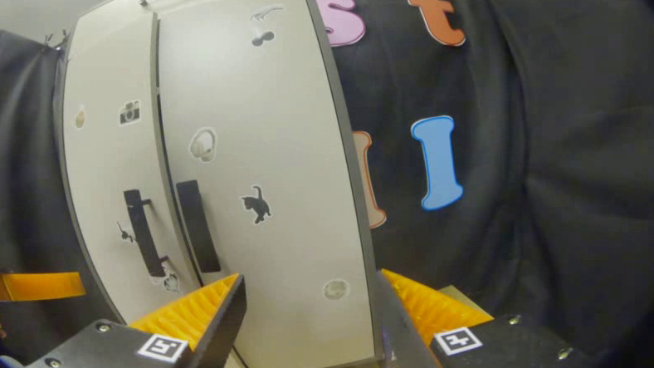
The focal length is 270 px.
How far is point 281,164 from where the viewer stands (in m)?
0.38

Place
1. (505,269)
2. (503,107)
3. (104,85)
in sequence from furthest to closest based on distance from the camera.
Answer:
(505,269)
(503,107)
(104,85)

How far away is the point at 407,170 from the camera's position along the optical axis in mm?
794

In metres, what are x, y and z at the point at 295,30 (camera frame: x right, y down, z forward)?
(-0.045, -0.279, 0.361)

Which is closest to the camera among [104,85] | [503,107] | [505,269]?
[104,85]

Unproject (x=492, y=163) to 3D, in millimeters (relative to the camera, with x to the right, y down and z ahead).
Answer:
(567, -68, 785)

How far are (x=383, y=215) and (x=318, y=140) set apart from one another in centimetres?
51.2

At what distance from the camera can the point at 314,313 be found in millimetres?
412

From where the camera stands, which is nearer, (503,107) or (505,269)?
(503,107)

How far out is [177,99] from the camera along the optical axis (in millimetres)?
348

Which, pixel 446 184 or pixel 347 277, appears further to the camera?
pixel 446 184

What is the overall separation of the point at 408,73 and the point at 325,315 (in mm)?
756

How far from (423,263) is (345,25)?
93.2cm

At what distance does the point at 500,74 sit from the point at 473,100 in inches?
6.63

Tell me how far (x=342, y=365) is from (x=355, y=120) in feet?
2.37

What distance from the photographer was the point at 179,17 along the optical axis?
340 mm

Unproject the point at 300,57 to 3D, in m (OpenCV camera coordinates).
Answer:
(-0.038, -0.219, 0.365)

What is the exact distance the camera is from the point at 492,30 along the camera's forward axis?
0.69 m

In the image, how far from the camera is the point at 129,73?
31.6 cm

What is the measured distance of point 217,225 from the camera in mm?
372

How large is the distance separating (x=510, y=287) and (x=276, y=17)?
4.236 feet

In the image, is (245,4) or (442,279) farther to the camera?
(442,279)

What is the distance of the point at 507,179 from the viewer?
0.80m
